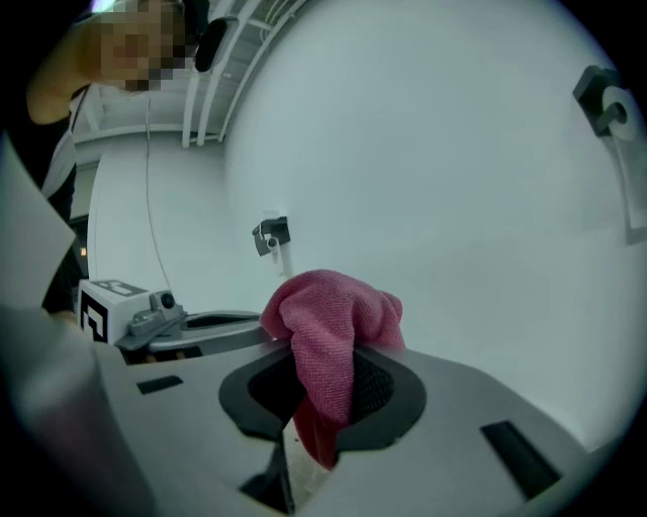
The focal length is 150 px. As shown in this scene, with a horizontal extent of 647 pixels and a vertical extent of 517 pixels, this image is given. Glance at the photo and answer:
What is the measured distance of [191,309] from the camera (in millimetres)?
1138

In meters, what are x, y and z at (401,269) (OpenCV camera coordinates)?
(0.178, 0.022, 0.336)

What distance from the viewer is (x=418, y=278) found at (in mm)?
311

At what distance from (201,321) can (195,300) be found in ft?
5.072

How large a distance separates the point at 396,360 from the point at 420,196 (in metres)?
0.326

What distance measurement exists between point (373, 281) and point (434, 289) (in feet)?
0.500

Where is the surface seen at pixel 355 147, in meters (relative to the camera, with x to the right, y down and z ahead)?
(0.080, -0.305, 0.358)

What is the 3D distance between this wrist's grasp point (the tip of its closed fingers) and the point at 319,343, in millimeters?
35

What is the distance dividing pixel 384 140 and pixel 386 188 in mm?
122

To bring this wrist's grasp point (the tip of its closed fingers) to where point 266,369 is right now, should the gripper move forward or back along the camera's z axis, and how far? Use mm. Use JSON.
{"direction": "back", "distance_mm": 48}

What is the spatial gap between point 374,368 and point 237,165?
153.4 centimetres

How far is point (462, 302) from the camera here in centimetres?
24.6

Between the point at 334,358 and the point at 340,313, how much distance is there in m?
0.025

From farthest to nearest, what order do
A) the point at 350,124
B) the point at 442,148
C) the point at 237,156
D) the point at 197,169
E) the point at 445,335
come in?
the point at 197,169, the point at 237,156, the point at 350,124, the point at 445,335, the point at 442,148

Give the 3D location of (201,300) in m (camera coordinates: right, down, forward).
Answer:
(-1.207, 0.398, 1.218)

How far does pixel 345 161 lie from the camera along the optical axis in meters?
0.389

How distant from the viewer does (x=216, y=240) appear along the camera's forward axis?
1388 mm

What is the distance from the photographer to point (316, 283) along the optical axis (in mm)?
96

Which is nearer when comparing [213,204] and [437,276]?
[437,276]

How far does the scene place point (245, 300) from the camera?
4.642ft

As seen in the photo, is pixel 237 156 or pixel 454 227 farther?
pixel 237 156

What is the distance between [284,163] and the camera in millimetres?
590

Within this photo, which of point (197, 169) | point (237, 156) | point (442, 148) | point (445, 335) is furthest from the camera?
point (197, 169)

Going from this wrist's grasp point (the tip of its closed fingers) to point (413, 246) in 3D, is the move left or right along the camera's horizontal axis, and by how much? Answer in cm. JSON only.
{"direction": "right", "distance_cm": 20.1}

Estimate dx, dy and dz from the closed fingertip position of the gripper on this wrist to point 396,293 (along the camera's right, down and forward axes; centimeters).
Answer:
(18.2, 3.1, 24.7)

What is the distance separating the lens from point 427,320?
30.4 cm

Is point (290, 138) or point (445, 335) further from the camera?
point (290, 138)
